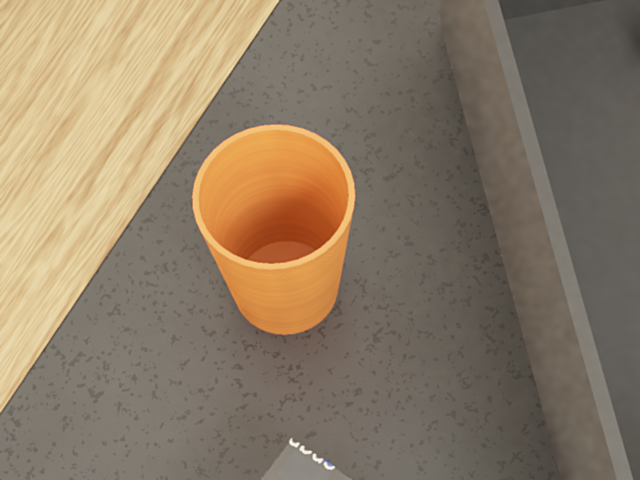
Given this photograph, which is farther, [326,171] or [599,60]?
[599,60]

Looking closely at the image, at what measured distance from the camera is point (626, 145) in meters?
1.244

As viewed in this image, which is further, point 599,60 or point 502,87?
point 599,60

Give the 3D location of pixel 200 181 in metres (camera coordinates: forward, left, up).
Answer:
(1.124, 0.061, 0.030)

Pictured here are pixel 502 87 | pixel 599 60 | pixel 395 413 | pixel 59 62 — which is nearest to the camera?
pixel 502 87

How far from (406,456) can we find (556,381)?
0.107 metres

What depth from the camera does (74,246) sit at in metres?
2.273

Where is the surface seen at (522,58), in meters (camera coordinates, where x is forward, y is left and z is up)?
(1.272, -0.118, 0.105)

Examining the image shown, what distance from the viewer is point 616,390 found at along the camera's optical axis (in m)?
1.178

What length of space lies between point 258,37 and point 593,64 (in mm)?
197

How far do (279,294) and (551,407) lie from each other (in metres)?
0.154

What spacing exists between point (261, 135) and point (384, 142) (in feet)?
0.441

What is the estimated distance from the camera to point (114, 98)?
2.349 m

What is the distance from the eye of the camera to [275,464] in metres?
1.099

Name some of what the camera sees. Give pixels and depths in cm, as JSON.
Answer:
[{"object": "cup", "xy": [276, 221], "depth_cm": 120.8}]

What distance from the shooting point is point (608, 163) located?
1239 millimetres

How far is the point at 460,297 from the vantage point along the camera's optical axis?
1.210 m

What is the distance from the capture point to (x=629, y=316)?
1.197 metres
